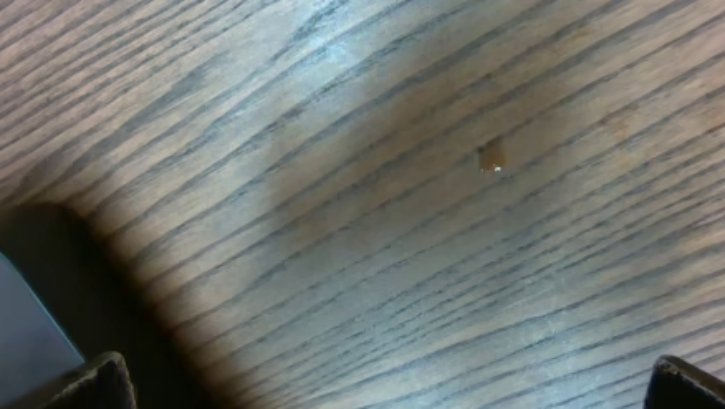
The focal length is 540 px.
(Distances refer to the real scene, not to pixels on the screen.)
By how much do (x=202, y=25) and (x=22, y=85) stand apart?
0.208 ft

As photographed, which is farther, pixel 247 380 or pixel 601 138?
pixel 247 380

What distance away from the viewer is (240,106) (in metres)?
0.17

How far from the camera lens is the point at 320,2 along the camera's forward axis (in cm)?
16.1

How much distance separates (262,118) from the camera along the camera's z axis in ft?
0.56

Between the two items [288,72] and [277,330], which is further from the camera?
[277,330]

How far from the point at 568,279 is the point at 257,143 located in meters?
0.11

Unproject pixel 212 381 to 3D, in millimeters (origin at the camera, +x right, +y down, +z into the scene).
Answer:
(-55, 65, 201)

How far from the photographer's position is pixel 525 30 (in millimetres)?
158

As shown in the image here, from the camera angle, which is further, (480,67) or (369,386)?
(369,386)

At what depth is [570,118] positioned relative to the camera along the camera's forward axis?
0.16 meters

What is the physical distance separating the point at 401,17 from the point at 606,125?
0.07 metres

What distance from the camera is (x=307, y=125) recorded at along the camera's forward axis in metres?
0.17

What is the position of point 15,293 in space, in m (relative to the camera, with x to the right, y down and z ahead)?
(-0.122, 0.031, 0.194)

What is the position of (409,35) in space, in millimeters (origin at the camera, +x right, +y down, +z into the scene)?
(14, -51, 161)

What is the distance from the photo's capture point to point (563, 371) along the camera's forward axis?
0.19m

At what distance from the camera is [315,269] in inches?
7.29

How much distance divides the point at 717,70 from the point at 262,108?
0.462 ft

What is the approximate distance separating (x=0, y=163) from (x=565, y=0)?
0.19 metres

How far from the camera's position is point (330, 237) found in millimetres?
182

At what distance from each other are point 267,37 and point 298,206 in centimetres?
5.5
